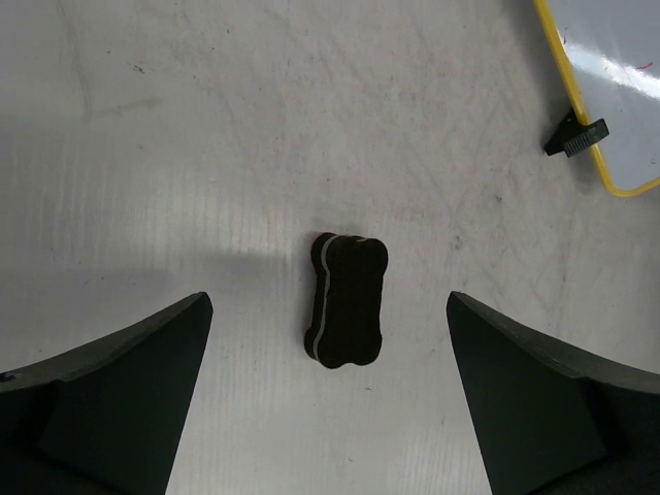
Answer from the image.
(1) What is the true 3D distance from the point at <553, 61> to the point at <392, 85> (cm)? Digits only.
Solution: 15.4
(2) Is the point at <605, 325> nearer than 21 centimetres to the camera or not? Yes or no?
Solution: No
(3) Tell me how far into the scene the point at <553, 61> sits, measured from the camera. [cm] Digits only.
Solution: 30.0
